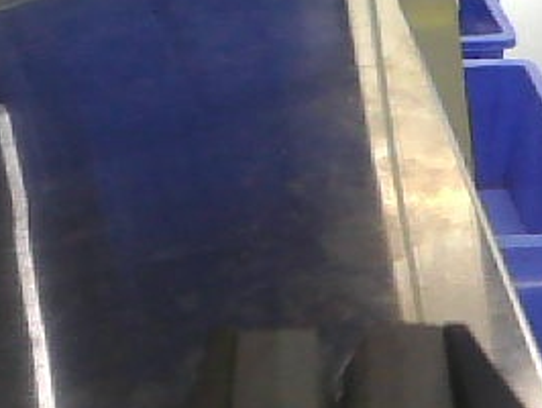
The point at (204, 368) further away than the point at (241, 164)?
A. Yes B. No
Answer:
B.
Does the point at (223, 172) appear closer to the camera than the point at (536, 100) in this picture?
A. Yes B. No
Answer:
A.
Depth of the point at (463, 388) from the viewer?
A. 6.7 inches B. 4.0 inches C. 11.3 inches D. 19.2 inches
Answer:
B.
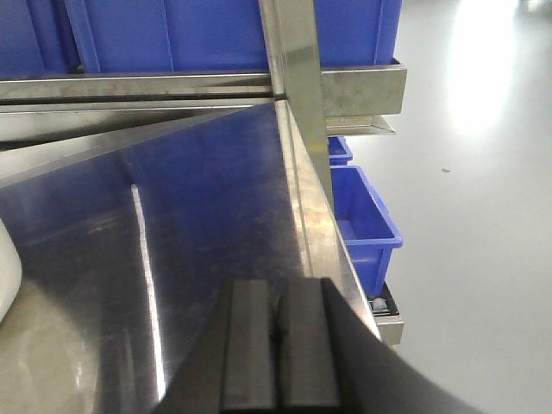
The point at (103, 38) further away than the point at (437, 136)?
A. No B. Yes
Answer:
A.
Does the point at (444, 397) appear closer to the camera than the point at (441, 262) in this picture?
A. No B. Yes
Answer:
B.
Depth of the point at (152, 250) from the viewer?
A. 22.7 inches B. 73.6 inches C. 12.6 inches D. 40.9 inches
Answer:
C.
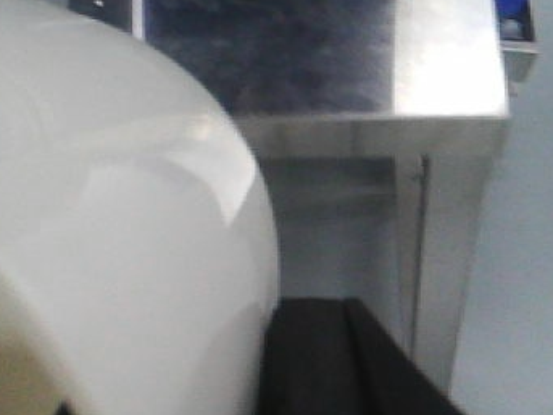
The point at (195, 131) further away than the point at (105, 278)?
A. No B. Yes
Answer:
B.
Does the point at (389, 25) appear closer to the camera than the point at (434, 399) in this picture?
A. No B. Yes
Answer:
A.
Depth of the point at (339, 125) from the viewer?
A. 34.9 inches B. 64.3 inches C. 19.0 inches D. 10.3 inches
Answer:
C.
